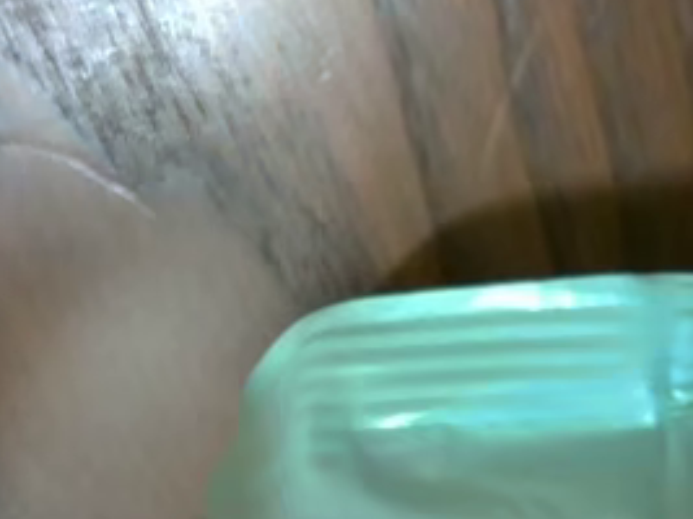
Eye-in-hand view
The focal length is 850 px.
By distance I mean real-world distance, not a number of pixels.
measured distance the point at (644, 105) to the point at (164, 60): 4.1 centimetres
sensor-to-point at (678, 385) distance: 6.2 centimetres
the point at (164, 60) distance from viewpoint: 7.8 centimetres
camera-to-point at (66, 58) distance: 8.0 centimetres
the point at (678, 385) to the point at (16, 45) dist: 6.3 centimetres
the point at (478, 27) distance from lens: 7.1 centimetres
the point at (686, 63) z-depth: 6.7 centimetres
